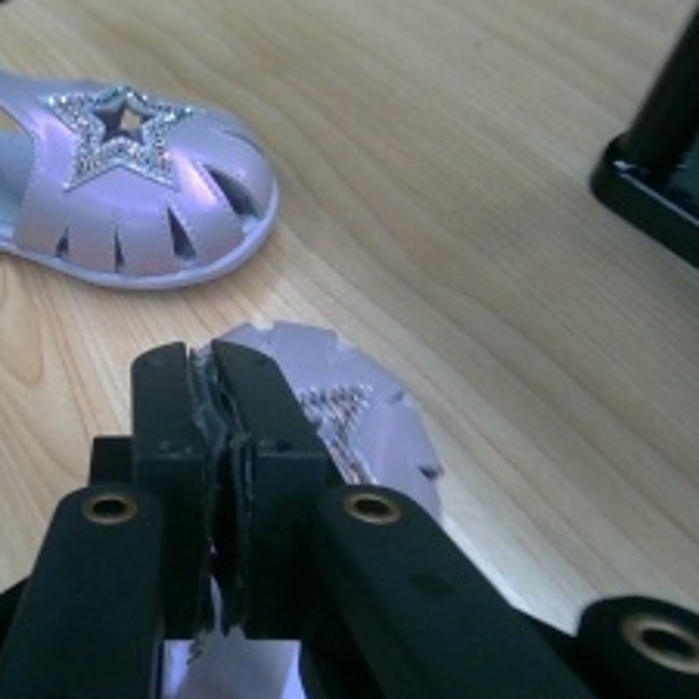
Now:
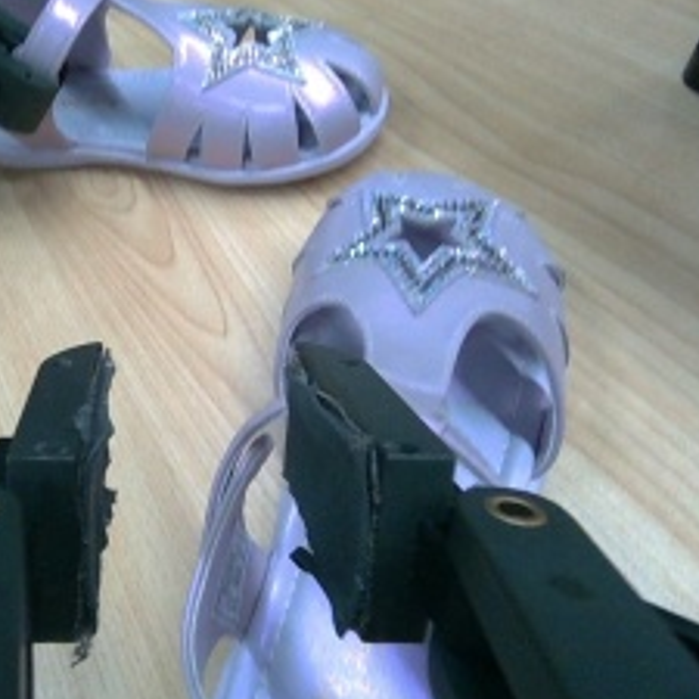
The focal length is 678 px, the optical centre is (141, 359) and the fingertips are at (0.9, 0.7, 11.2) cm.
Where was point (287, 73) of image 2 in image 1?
[159, 176]
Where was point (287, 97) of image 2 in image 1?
[160, 204]
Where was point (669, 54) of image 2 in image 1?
[577, 150]
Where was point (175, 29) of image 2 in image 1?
[34, 115]
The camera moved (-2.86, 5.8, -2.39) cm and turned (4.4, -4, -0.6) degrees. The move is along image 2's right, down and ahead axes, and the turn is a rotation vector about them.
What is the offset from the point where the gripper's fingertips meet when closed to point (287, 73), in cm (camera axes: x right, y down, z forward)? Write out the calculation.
Same point in image 1: (159, 176)
Lens distortion: small
Without the rotation = (159, 176) rotated by (-4.4, 4, 0.6) degrees = (207, 231)
Shift in y = 231 − 73 = 158 px
Pixels from centre = 231 − 359 = -128 px
Depth = (focal length × move down − pixels from centre × move ahead) / shift = (678 × 5.8 − (-128) × (-2.39)) / 158 = (3932.4 − 305.92) / 158 = 3626.48 / 158 = 23.0 cm
Right of the camera = (x − centre x) × depth / focal length = (287 − 141) × 23.0 / 678 = 5.0 cm
Down from the camera = (y − centre y) × depth / focal length = (73 − 359) × 23.0 / 678 = -9.7 cm
From the fingertips = (right, down, depth) − fingertips = (5.0, -9.7, 23.0) − (0.9, 0.7, 11.2) = (4.1, -10.4, 11.8) cm
If I closed now, would that point be between the fingertips? no
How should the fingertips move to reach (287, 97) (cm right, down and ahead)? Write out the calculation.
Same point in image 1: (160, 204)
Lens distortion: small
Without the rotation = (160, 204) rotated by (-4.4, 4, 0.6) degrees = (208, 258)
Shift in y = 258 − 97 = 161 px
Pixels from centre = 258 − 359 = -101 px
Depth = (focal length × move down − pixels from centre × move ahead) / shift = (678 × 5.8 − (-101) × (-2.39)) / 161 = (3932.4 − 241.39) / 161 = 3691.01 / 161 = 22.9 cm
Right of the camera = (x − centre x) × depth / focal length = (287 − 141) × 22.9 / 678 = 4.9 cm
Down from the camera = (y − centre y) × depth / focal length = (97 − 359) × 22.9 / 678 = -8.8 cm
From the fingertips = (right, down, depth) − fingertips = (4.9, -8.8, 22.9) − (0.9, 0.7, 11.2) = (4.0, -9.5, 11.7) cm
If I closed now, would that point be between the fingertips? no
